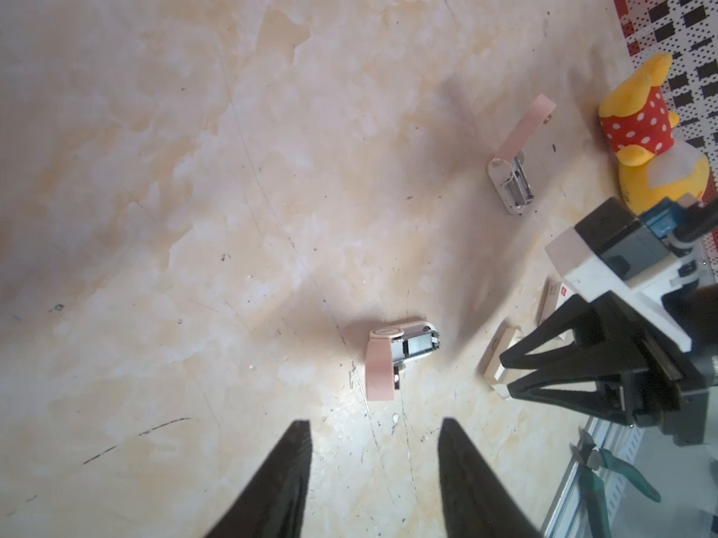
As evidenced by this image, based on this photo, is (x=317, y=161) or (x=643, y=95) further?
(x=643, y=95)

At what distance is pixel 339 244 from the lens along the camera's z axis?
0.226 metres

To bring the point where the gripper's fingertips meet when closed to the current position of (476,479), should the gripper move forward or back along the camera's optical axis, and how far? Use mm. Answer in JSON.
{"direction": "back", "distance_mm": 26}

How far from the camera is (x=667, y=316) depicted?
167mm

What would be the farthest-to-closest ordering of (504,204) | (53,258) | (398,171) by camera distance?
1. (504,204)
2. (398,171)
3. (53,258)

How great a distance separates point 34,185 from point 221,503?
0.189 meters

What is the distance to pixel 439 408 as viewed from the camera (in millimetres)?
267

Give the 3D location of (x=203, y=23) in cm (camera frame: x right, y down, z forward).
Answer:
(-9.3, -13.9, 18.8)

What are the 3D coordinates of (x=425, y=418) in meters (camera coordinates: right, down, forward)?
(0.058, 0.121, 0.260)

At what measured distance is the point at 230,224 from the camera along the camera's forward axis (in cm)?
19.3

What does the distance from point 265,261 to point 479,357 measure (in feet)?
0.712

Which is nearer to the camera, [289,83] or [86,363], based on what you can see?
[86,363]

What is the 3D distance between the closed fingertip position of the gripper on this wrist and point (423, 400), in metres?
0.182

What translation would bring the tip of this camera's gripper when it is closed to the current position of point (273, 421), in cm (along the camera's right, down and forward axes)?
(-6.0, 4.4, 10.9)

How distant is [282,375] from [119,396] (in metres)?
0.085

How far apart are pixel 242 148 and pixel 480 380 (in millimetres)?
276

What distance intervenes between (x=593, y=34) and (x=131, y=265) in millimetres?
583

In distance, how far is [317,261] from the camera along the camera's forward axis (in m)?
0.218

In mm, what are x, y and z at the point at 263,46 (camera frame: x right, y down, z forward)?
(-63, -138, 203)

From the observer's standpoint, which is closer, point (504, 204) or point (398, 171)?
point (398, 171)

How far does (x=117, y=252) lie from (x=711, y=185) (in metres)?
0.869

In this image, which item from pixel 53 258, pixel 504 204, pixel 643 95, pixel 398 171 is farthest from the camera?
pixel 643 95

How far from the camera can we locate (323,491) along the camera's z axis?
219 millimetres

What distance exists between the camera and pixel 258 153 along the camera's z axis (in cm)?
20.1

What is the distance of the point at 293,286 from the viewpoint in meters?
0.211

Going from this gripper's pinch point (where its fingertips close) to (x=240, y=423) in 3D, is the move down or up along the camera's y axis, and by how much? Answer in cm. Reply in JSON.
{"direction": "down", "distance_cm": 4.0}

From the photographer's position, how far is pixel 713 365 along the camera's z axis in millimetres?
171
